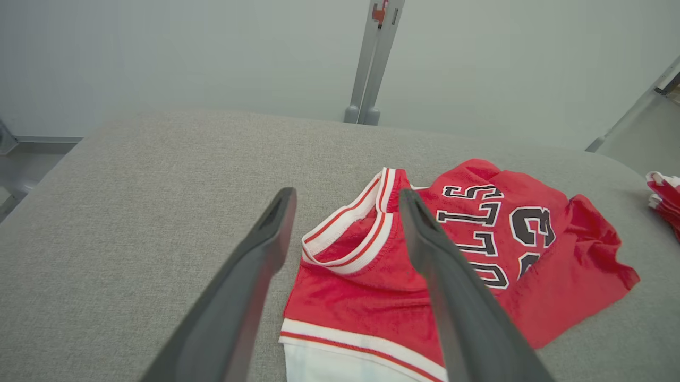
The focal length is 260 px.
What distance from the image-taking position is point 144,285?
0.22 metres

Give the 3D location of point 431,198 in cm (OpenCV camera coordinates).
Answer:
(10.0, 1.7, 28.0)

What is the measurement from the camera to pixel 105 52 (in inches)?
23.55

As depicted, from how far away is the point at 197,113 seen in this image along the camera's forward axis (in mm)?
426

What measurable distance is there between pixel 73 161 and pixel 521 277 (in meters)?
0.55

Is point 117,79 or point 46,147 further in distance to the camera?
point 46,147

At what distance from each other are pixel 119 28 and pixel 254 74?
12.14 inches

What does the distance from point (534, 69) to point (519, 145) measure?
399 mm

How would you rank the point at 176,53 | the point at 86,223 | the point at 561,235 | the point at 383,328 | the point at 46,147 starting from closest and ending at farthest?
the point at 383,328, the point at 86,223, the point at 561,235, the point at 176,53, the point at 46,147

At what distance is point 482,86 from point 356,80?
1.266 feet

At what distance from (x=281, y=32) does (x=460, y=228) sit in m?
0.60

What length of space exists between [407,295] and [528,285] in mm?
143

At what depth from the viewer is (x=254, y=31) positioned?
61.3 cm

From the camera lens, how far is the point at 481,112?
2.756 ft

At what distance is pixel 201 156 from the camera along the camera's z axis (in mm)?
340

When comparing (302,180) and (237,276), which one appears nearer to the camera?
(237,276)

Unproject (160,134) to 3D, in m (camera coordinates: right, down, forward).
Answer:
(-0.255, -0.069, 0.368)

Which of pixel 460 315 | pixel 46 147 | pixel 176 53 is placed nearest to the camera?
pixel 460 315

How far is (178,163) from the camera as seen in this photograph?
1.072ft

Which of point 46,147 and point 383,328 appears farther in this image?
point 46,147

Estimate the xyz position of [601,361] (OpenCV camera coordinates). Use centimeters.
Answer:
(26.0, 17.7, 23.8)

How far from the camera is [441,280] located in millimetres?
69

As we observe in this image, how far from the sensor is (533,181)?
12.18 inches
